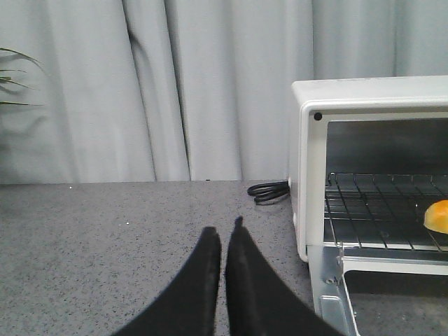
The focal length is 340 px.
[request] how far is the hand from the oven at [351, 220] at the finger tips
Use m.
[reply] 0.385
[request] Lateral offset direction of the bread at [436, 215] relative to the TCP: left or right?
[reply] right
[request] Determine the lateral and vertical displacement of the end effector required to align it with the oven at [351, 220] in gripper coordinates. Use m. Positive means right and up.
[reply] [0.172, -0.171]
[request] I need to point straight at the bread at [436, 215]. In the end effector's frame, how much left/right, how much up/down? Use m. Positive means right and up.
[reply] [0.200, -0.095]
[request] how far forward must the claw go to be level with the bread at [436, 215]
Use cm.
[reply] 18.4
